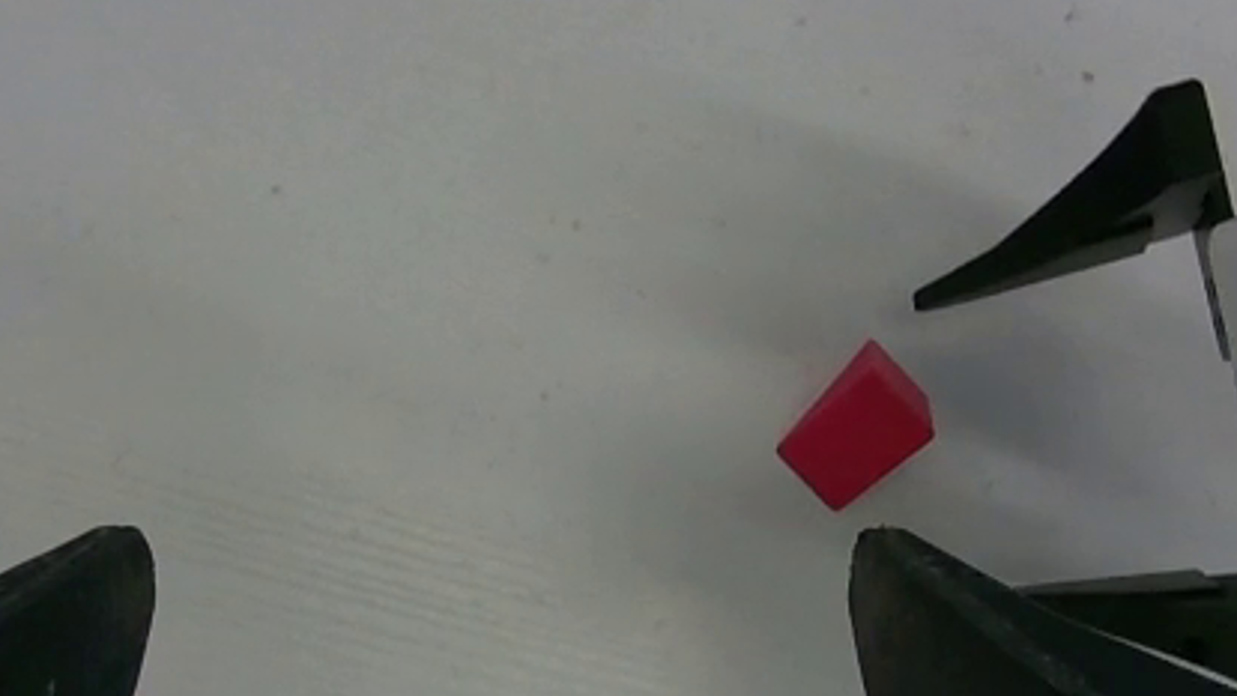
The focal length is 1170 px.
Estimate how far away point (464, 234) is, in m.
0.363
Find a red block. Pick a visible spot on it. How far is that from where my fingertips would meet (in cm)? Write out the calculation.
Where the fingertips would meet: pixel (489, 611), depth ~ 14.8 cm
Red block: pixel (856, 425), depth ~ 37.1 cm
Ahead = object depth - fingertip depth = 37.1 - 14.8 = 22.3 cm
Right of the fingertips ~ 10.4 cm
Down from the fingertips ~ -2.2 cm
Total distance = sqrt(ahead**2 + right**2 + down**2) = sqrt(22.3**2 + 10.4**2 + (-2.2)**2) = 24.7 cm
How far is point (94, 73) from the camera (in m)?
0.337
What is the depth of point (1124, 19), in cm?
48.0
